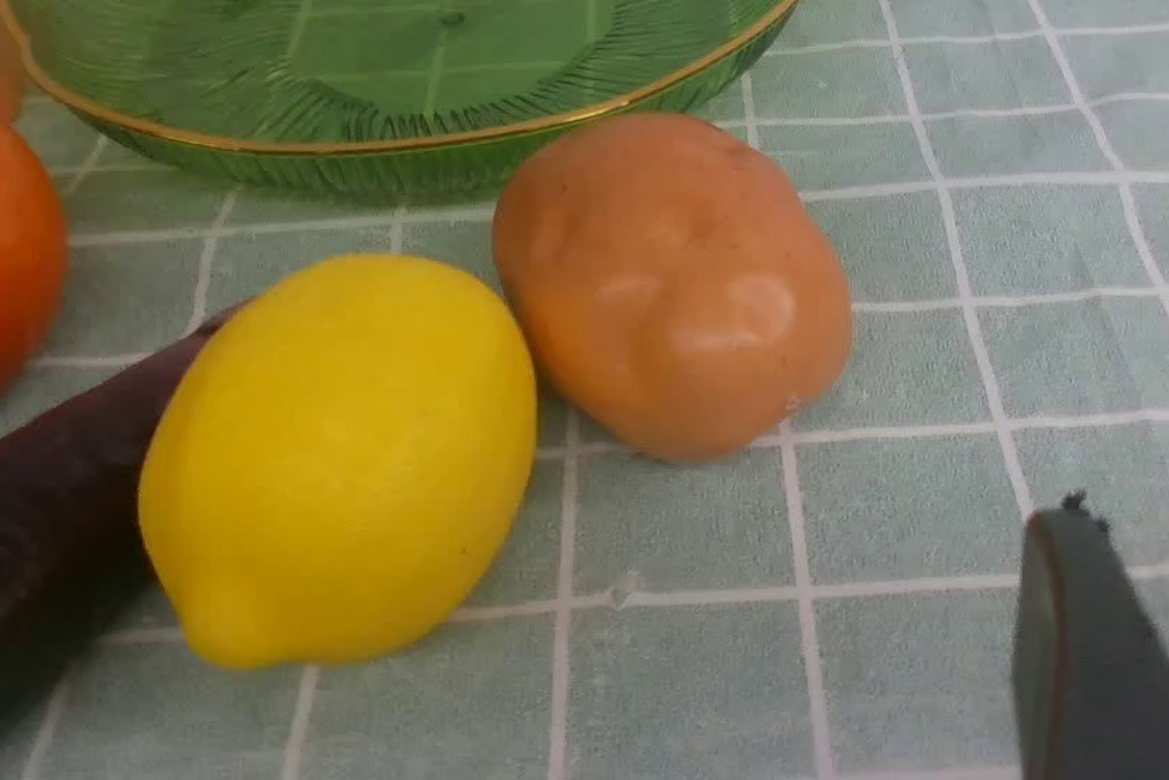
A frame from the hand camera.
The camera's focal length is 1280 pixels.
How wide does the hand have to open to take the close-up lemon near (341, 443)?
~6.8 centimeters
